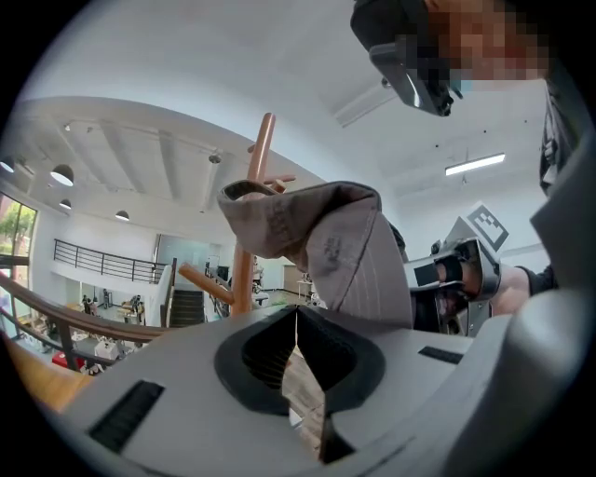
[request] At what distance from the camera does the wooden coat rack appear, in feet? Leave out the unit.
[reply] 0.7
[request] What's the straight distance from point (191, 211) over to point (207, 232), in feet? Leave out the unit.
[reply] 3.7
